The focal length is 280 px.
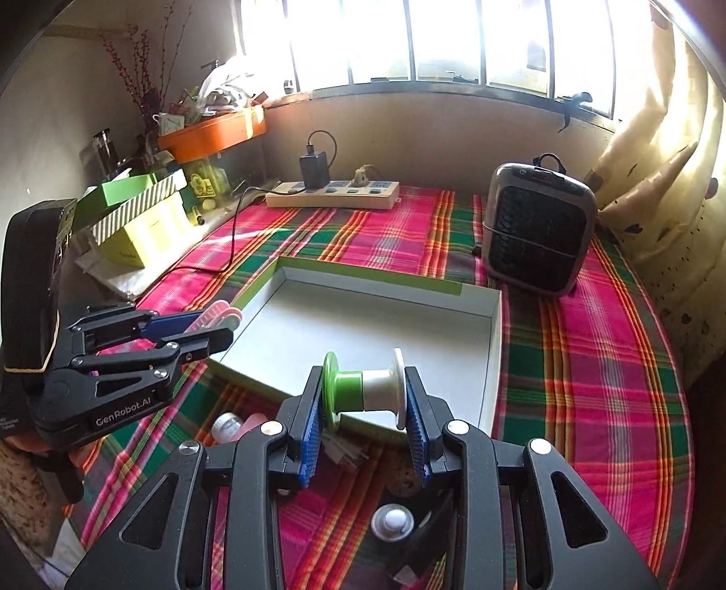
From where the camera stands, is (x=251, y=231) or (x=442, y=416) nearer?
(x=442, y=416)

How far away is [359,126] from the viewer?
51.3 cm

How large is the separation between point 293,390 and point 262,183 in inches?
24.00

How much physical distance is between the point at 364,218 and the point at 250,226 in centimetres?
20.6

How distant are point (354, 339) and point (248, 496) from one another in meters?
0.204

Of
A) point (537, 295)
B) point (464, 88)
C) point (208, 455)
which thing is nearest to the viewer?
point (208, 455)

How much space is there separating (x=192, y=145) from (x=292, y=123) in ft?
0.792

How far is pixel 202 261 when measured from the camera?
1.271 ft

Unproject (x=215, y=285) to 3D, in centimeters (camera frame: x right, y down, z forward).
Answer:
(-19.6, -2.5, 34.0)

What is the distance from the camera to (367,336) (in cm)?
25.2

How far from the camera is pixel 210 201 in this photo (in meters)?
0.560

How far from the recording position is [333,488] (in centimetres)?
16.0

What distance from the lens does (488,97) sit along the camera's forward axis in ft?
1.222

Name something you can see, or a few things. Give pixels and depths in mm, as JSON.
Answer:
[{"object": "spool", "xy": [363, 388], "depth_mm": 101}]

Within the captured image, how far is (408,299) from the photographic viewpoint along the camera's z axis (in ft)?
0.903

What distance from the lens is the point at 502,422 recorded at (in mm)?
179

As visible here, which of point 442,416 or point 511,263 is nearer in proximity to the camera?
point 442,416

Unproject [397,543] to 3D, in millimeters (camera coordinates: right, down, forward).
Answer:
(23, 151, 127)
